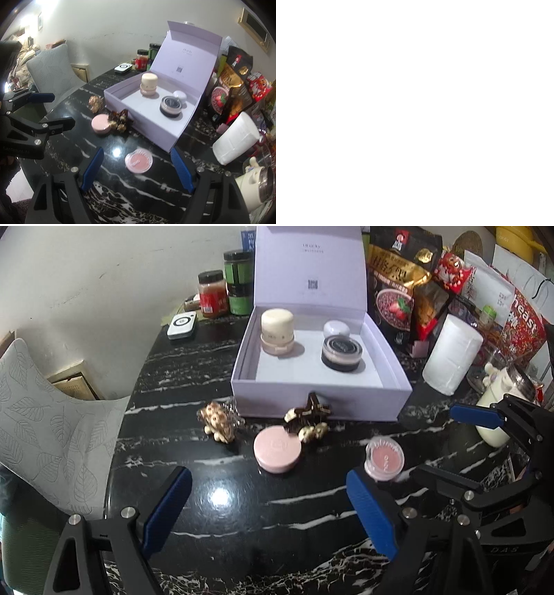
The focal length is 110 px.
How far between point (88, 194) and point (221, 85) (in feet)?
1.521

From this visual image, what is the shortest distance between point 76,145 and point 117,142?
0.103 metres

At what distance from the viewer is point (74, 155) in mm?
204

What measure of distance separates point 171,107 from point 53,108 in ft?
1.324

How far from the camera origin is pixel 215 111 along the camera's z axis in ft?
0.915

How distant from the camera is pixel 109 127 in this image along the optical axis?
0.244 meters

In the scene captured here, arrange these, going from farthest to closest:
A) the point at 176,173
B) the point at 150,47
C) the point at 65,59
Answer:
the point at 65,59
the point at 150,47
the point at 176,173

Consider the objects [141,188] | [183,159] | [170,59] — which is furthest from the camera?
[170,59]

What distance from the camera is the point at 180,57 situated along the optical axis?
1.052ft

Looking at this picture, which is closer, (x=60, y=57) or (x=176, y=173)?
(x=176, y=173)

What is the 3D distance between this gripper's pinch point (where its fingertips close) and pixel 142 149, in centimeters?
10.0

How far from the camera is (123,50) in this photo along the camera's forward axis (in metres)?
0.602

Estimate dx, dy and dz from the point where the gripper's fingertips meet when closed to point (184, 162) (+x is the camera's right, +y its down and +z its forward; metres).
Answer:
(0.042, 0.003, -0.046)

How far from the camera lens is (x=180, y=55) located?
320 millimetres

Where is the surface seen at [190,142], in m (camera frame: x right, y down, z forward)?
(0.140, 0.061, 0.248)

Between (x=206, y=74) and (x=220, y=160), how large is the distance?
274 mm

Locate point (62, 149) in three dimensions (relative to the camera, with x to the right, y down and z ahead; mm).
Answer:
(-185, 76, 207)

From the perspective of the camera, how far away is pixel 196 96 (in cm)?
32.3

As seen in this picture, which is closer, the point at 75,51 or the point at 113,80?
the point at 113,80

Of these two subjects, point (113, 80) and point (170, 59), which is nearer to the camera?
point (170, 59)

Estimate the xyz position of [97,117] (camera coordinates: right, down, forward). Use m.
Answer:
(-0.100, -0.004, 0.256)

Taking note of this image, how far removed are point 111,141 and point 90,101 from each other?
0.413 ft

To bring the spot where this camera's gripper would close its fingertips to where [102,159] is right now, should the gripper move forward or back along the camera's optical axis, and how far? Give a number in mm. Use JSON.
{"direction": "back", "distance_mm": 21}

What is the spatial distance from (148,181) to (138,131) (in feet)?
0.406

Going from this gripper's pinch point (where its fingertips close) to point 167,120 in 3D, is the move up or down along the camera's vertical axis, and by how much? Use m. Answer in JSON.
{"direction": "up", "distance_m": 0.032}

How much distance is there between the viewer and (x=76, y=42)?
691 mm

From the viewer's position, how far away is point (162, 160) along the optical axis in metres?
0.216
